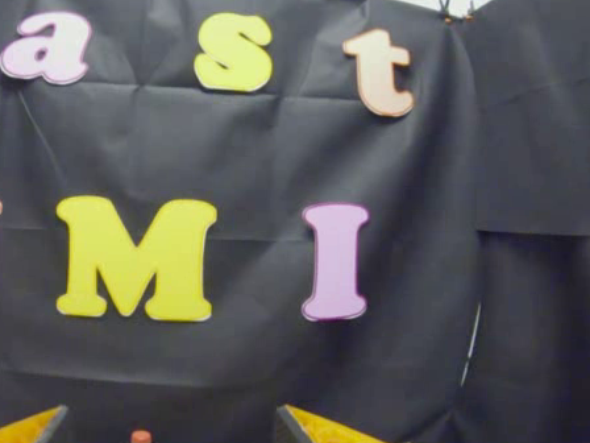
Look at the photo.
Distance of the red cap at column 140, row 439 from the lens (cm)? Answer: About 55.0 cm from the camera.
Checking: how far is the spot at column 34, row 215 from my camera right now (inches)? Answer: Roughly 32.4 in.
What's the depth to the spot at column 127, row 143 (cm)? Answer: It's about 88.9 cm away.
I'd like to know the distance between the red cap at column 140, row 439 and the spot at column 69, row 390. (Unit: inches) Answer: Roughly 15.2 in in a straight line.
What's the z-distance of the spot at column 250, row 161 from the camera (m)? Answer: Roughly 0.980 m from the viewpoint.
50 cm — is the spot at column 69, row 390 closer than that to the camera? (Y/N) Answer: N
